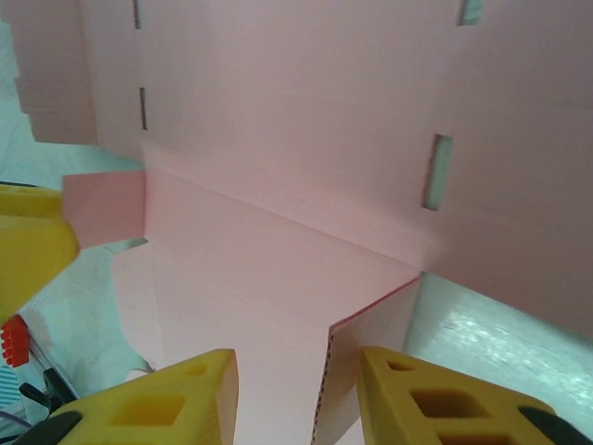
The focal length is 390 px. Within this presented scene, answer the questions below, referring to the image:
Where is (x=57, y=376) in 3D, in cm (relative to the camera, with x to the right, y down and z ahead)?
(-28.3, 18.2, 45.3)

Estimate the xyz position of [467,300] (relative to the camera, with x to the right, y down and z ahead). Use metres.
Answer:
(0.047, 0.021, 0.107)

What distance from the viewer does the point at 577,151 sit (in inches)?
3.28

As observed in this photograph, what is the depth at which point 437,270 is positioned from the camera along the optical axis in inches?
4.35

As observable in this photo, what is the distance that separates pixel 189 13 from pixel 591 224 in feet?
0.490

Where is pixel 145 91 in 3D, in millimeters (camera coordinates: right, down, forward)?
(-72, -63, 184)

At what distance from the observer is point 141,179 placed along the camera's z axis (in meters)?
0.202

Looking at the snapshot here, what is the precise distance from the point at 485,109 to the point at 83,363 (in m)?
0.412

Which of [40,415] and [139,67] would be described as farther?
[40,415]

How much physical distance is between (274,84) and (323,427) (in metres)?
0.105

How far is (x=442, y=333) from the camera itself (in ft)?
0.377

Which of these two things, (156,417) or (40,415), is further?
(40,415)

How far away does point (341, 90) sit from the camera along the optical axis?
0.382 ft

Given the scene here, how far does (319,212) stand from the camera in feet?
0.438

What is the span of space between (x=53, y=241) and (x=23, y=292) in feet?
0.065

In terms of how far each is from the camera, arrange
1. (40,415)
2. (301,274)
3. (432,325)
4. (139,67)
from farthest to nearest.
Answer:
(40,415)
(139,67)
(301,274)
(432,325)

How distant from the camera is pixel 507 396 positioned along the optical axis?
6.6 cm

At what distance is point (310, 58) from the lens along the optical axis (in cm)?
12.0

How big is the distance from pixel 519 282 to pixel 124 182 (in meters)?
0.175

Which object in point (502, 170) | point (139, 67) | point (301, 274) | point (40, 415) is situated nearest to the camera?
point (502, 170)

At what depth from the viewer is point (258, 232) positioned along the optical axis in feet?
0.515

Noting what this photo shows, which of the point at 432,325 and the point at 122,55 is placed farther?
the point at 122,55

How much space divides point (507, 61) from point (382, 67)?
0.102 feet
